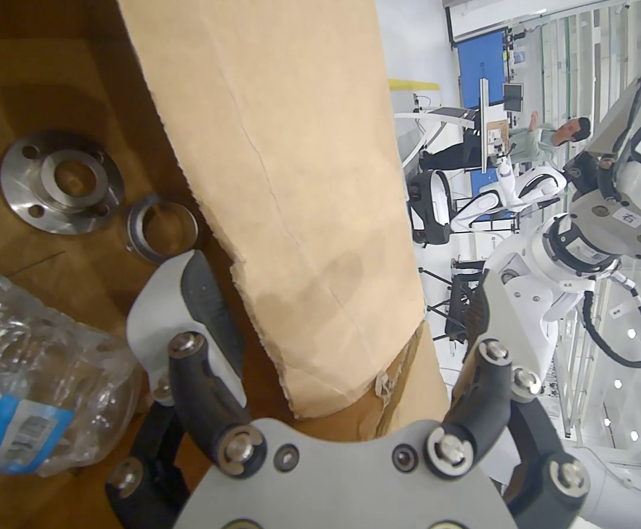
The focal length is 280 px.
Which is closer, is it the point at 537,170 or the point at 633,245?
the point at 633,245

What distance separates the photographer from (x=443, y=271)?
12.599 feet

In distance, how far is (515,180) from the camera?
2.09 meters

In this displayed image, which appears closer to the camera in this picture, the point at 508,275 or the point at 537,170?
the point at 508,275

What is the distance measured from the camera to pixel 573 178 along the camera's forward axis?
19.9 centimetres

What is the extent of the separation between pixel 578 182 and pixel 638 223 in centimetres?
5.3

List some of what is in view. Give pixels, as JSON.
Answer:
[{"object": "small metal ring", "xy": [159, 230]}, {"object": "crumpled clear plastic bottle", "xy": [23, 372]}, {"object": "steel flange", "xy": [60, 183]}]

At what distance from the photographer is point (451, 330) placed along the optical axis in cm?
270.6

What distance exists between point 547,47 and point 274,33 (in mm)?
8999

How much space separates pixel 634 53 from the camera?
14.771 feet

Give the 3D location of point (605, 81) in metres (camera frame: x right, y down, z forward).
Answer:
(6.134, -3.991, 5.004)

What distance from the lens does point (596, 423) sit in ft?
17.18

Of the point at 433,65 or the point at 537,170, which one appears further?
the point at 433,65

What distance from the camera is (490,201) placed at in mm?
2343

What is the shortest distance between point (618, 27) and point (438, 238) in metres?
6.97

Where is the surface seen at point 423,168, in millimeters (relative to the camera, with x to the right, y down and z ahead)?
(1071, -1002, 2837)

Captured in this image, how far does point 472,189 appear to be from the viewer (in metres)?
5.60

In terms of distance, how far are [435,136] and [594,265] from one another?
334.0cm
